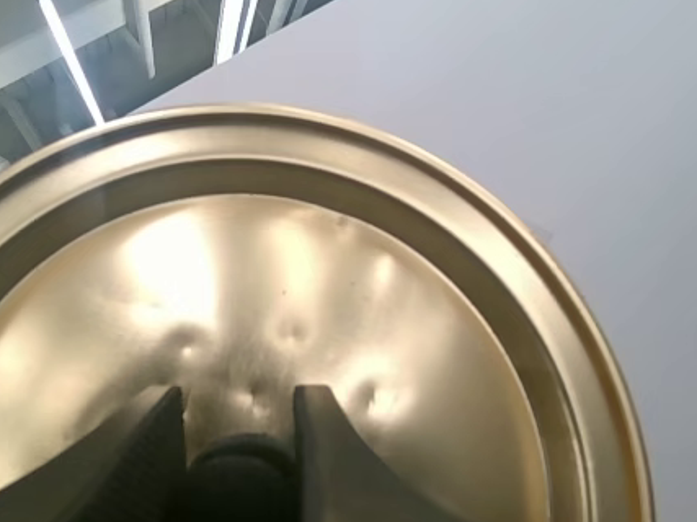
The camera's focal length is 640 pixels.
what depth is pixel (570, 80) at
10.3 inches
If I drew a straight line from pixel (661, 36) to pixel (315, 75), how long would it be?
6.1 inches
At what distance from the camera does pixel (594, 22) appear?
10.5 inches
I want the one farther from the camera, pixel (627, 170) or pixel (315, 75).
pixel (627, 170)
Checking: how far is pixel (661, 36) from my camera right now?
10.8 inches
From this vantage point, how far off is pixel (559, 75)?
10.2 inches
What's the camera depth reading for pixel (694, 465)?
11.7 inches
